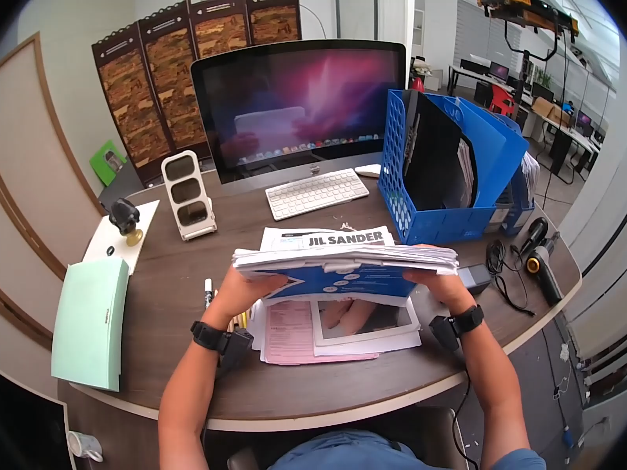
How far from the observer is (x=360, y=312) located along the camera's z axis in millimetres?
438

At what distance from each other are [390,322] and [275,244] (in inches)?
11.96

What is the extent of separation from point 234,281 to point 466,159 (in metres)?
0.477

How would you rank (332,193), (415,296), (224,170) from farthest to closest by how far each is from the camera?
1. (224,170)
2. (332,193)
3. (415,296)

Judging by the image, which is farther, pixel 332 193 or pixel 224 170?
pixel 224 170

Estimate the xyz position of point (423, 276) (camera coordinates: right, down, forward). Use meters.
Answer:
(0.162, 0.062, 0.325)

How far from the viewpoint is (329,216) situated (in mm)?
634

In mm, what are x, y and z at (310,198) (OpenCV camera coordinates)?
(-7, -102, 664)

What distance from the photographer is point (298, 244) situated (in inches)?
21.57

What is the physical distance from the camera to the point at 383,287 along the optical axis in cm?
42.5

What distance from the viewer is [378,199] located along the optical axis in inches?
26.71

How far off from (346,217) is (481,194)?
1.163 feet

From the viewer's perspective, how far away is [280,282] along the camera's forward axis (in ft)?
1.110

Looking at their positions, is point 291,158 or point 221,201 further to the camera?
point 291,158

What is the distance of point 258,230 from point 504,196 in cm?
71.5

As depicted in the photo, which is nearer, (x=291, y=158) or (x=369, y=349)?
(x=369, y=349)

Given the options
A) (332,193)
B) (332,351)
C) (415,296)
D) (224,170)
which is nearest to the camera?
(332,351)

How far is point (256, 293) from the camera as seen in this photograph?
33.2 centimetres

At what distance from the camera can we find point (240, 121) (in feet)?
2.514

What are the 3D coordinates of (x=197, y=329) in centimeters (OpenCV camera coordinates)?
(-17.6, 14.3, 31.4)

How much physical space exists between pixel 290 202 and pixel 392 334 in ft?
1.394

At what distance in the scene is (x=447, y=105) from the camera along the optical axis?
488 millimetres

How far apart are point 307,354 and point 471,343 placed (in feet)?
0.939
